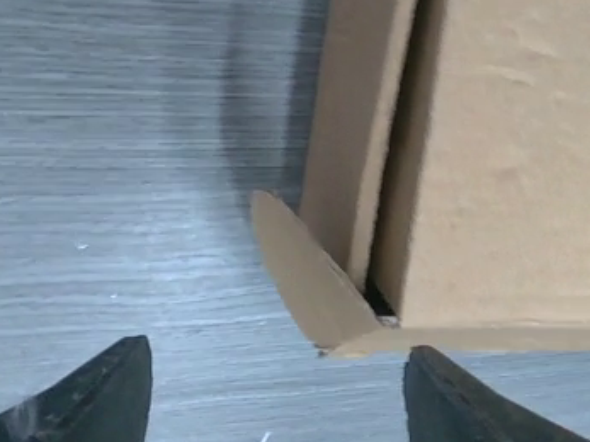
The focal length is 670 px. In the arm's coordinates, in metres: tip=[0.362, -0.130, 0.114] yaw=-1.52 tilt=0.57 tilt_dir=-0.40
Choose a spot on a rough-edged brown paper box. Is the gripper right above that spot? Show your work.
Rough-edged brown paper box: pixel (570, 133)
Spot straight below the gripper: (198, 217)
Offset right in the image ≈ 0.093 m
Offset up in the image ≈ 0.040 m
Image right, in the arm's axes = (cos(yaw), sin(yaw)) = (cos(-1.52), sin(-1.52)) = (0.051, -0.999)
Image up, in the arm's axes = (-sin(yaw), cos(yaw)) = (0.999, 0.051)
Move = offset right × image right + offset up × image up = 0.093 × (0.051, -0.999) + 0.040 × (0.999, 0.051) = (0.045, -0.091) m
New position = tip + move = (0.362, -0.130) + (0.045, -0.091) = (0.407, -0.221) m
Distance to move = √(0.045² + (-0.091)²) = 0.102 m
Lined up (within 0.02 m)? 0.102 ≥ 0.02, so no
